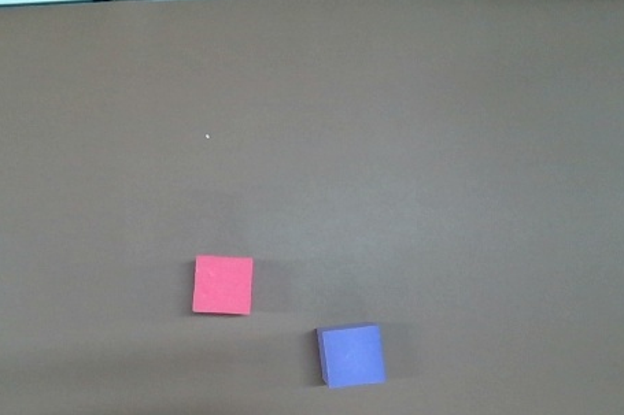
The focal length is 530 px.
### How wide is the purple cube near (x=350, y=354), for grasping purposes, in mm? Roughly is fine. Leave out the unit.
67

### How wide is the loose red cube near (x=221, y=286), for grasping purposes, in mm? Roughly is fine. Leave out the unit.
60

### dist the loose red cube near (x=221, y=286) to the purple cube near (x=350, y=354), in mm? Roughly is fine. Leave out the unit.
150

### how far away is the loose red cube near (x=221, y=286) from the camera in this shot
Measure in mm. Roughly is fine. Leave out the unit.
550

